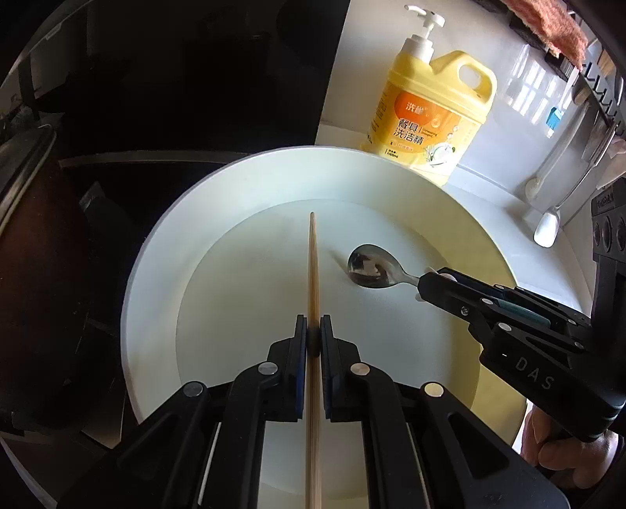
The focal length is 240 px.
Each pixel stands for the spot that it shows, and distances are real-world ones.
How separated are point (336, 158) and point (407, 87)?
120 mm

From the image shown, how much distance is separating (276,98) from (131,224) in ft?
0.647

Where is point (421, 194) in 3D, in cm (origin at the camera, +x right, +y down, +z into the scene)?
(10.7, -6.6, 21.3)

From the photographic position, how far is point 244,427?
1.98 inches

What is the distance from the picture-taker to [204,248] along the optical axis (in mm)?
176

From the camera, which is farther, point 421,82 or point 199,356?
point 421,82

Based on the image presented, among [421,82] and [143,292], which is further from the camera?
[421,82]

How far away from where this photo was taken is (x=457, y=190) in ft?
1.201

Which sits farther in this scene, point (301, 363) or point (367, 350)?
point (367, 350)

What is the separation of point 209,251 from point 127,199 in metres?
0.173

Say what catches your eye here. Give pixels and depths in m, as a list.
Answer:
- white basin [164,251]: 0.129 m
- single wooden chopstick [312,274]: 0.153 m

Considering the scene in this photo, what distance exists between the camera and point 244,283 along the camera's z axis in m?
0.173

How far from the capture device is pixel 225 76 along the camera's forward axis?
0.632 ft

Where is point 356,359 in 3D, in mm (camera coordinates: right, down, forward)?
(17, 37, 86)

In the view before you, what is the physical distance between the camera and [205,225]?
166 mm

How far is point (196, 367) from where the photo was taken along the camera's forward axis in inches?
5.26

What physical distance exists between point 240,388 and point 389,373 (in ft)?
0.415

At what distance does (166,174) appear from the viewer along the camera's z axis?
0.259 m
